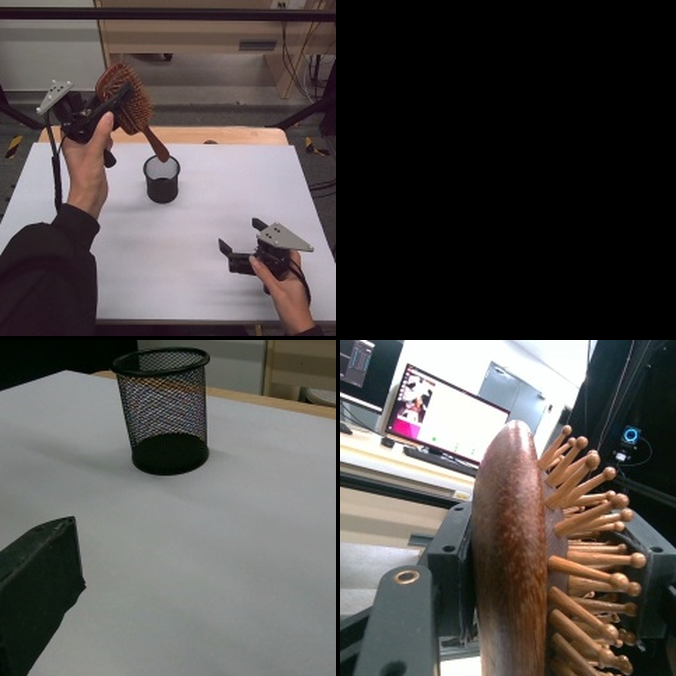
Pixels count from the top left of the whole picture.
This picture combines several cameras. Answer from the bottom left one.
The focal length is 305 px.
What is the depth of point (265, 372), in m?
1.408
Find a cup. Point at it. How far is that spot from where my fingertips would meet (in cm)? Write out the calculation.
Where the fingertips would meet: pixel (220, 531), depth ≈ 11.2 cm
Cup: pixel (163, 408), depth ≈ 26.3 cm
Ahead = object depth - fingertip depth = 26.3 - 11.2 = 15.1 cm
Right of the fingertips ≈ -3.8 cm
Down from the fingertips ≈ -9.5 cm
Total distance = √(ahead² + right² + down²) = √(15.1² + (-3.8)² + (-9.5)²) = 18.2 cm
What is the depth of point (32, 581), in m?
0.067
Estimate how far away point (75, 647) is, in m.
0.167
